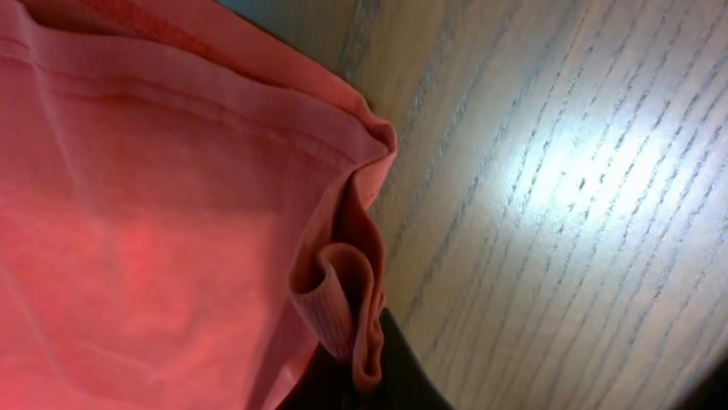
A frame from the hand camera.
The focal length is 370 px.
Question: How far is the folded hem at pixel (346, 302) from where the picture was taken? Report lengths in centimetres.
Answer: 8.4

Question: Depth reading at the spot at pixel (648, 214)? Report lengths in centimetres.
Answer: 11.7

Question: So which is further, the spot at pixel (135, 363) or the spot at pixel (56, 228)?
Answer: spot at pixel (135, 363)

